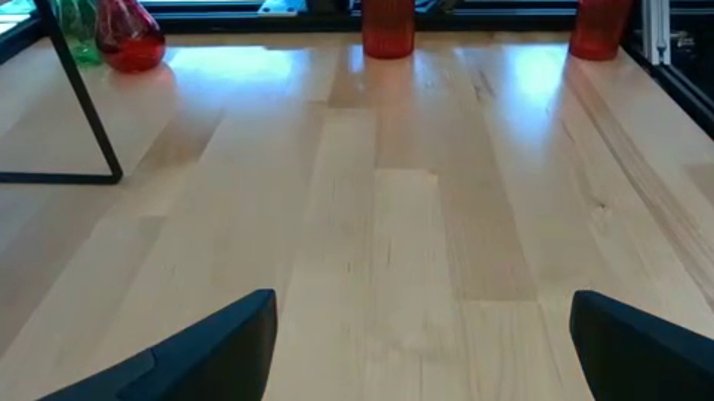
1. Compared with pixel (421, 92), is pixel (17, 216) closer to the camera?
yes
2. Compared with pixel (46, 370), is pixel (194, 379) closer to the camera?
yes
3. Compared with pixel (323, 64), is pixel (322, 289) closer to the camera?
yes
4. How far does pixel (505, 126) lie from the point of view of this shot?
41.1 cm
5. Pixel (421, 92) from pixel (46, 370), distance?
36.8 cm
